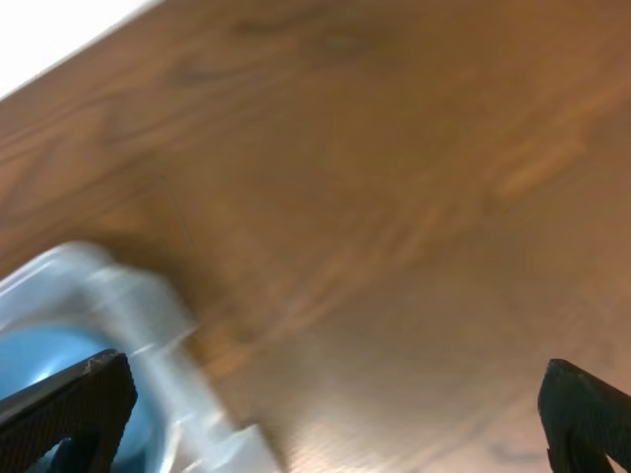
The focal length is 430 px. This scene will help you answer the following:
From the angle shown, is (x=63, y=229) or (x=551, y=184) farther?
(x=63, y=229)

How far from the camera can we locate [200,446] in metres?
0.40

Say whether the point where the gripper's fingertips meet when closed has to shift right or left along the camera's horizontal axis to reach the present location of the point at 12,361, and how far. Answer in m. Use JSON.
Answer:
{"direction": "left", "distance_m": 0.232}

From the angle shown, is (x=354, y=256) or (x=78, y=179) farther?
(x=78, y=179)

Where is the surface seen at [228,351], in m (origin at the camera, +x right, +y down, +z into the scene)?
(-0.082, 0.109, 0.406)

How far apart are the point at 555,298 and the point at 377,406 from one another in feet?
0.63

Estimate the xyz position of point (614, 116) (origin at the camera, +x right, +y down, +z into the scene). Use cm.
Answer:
(28.2, -11.3, 38.8)

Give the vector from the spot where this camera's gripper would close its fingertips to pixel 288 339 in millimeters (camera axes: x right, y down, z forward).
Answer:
(-28, 62, 306)

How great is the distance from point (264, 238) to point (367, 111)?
15.7cm

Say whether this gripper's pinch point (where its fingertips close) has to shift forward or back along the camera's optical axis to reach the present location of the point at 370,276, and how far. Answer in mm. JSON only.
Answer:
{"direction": "forward", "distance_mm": 303}

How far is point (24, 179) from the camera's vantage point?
43.6 cm

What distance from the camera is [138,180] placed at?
0.42m

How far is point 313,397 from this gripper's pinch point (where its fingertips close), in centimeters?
32.2

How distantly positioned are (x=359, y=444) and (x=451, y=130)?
30.5 cm

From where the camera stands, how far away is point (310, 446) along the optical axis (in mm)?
392

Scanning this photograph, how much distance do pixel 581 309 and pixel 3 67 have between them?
587 mm

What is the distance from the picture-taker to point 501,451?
0.38 metres

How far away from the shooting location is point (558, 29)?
1.307 ft

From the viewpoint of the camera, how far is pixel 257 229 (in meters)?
0.41

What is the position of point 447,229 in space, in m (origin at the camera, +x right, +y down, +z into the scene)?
(0.124, -0.007, 0.395)

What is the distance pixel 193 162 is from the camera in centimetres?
42.2

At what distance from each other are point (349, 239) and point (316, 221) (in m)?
0.04

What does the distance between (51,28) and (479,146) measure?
1.359 feet

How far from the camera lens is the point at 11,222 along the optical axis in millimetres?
434

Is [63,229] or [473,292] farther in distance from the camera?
[63,229]
